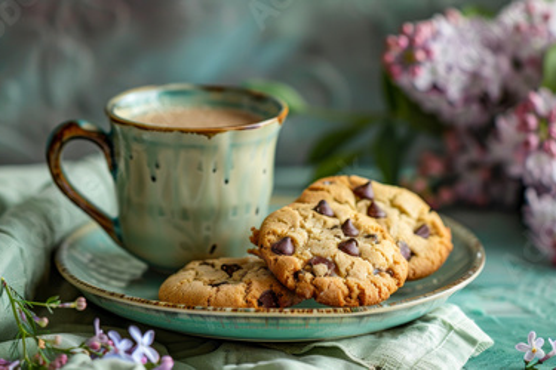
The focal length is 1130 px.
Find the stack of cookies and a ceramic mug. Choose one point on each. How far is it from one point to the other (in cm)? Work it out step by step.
Stack of cookies: at (323, 250), depth ≈ 50.8 cm
Ceramic mug: at (180, 173), depth ≈ 54.2 cm
Gap across the image ≈ 7.7 cm
Depth gap = 54.2 - 50.8 = 3.4 cm
Total distance = √(gap across the image² + depth gap²) = √(7.7² + 3.4²) = 8.4 cm
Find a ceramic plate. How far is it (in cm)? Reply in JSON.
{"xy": [252, 324], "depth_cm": 48.6}
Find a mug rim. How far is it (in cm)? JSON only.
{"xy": [197, 88], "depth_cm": 60.5}
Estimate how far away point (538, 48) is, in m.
0.68
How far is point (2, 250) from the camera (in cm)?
53.5
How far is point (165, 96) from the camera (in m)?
0.60
